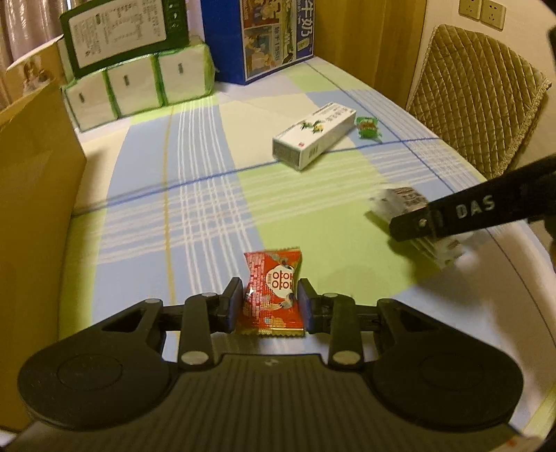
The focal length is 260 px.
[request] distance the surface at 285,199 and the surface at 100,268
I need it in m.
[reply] 0.178 m.
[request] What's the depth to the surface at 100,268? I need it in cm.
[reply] 18.5 cm.
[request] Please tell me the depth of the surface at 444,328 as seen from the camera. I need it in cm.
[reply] 6.3 cm.
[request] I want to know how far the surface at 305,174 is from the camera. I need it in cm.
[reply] 26.1 cm.
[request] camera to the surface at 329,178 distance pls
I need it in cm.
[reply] 25.7 cm.
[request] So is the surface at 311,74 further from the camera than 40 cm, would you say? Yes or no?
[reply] Yes.
